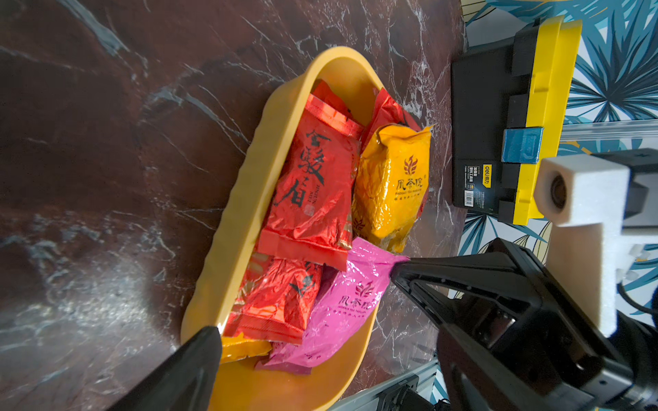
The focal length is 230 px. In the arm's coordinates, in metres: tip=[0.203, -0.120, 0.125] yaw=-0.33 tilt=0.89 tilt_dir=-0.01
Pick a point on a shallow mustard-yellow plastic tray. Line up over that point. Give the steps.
Shallow mustard-yellow plastic tray: at (247, 388)
Spot straight below the gripper: (258, 288)
Gap right in the picture ≈ 0.001 m
Gap up in the picture ≈ -0.085 m
Picture right, in the arm's axes = (cos(yaw), sin(yaw)) = (cos(-0.33), sin(-0.33)) = (0.946, -0.324)
Picture up, in the arm's axes = (-sin(yaw), cos(yaw)) = (0.324, 0.946)
Move = gap right · picture right + gap up · picture up = 0.001 · (0.946, -0.324) + (-0.085) · (0.324, 0.946) = (-0.027, -0.081) m
New position = tip + move = (0.203, -0.120) + (-0.027, -0.081) = (0.176, -0.201) m
Length of the move = √((-0.027)² + (-0.081)²) = 0.085 m
Lined up before moving (within 0.02 m)? 0.085 ≥ 0.02, so no
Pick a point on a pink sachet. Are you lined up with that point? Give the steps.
Pink sachet: at (350, 293)
Spot straight below the gripper: (258, 288)
Gap right in the picture ≈ 0.060 m
Gap up in the picture ≈ -0.025 m
Picture right, in the arm's axes = (cos(yaw), sin(yaw)) = (cos(-0.33), sin(-0.33)) = (0.946, -0.324)
Picture up, in the arm's axes = (-sin(yaw), cos(yaw)) = (0.324, 0.946)
Move = gap right · picture right + gap up · picture up = 0.060 · (0.946, -0.324) + (-0.025) · (0.324, 0.946) = (0.049, -0.043) m
New position = tip + move = (0.203, -0.120) + (0.049, -0.043) = (0.252, -0.163) m
Length of the move = √(0.049² + (-0.043)²) = 0.065 m
Lined up (within 0.02 m)? 0.065 ≥ 0.02, so no
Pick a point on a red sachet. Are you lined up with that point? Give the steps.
Red sachet: at (307, 232)
Spot straight below the gripper: (258, 288)
Gap right in the picture ≈ 0.022 m
Gap up in the picture ≈ 0.029 m
Picture right, in the arm's axes = (cos(yaw), sin(yaw)) = (cos(-0.33), sin(-0.33)) = (0.946, -0.324)
Picture up, in the arm's axes = (-sin(yaw), cos(yaw)) = (0.324, 0.946)
Move = gap right · picture right + gap up · picture up = 0.022 · (0.946, -0.324) + 0.029 · (0.324, 0.946) = (0.030, 0.020) m
New position = tip + move = (0.203, -0.120) + (0.030, 0.020) = (0.233, -0.100) m
Length of the move = √(0.030² + 0.020²) = 0.036 m
Lined up (within 0.02 m)? 0.036 ≥ 0.02, so no
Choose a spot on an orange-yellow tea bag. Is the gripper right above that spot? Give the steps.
Orange-yellow tea bag: at (391, 182)
Spot straight below the gripper: (258, 288)
Gap right in the picture ≈ 0.081 m
Gap up in the picture ≈ 0.050 m
Picture right, in the arm's axes = (cos(yaw), sin(yaw)) = (cos(-0.33), sin(-0.33)) = (0.946, -0.324)
Picture up, in the arm's axes = (-sin(yaw), cos(yaw)) = (0.324, 0.946)
Move = gap right · picture right + gap up · picture up = 0.081 · (0.946, -0.324) + 0.050 · (0.324, 0.946) = (0.093, 0.021) m
New position = tip + move = (0.203, -0.120) + (0.093, 0.021) = (0.296, -0.099) m
Length of the move = √(0.093² + 0.021²) = 0.095 m
Lined up (within 0.02 m)? 0.095 ≥ 0.02, so no
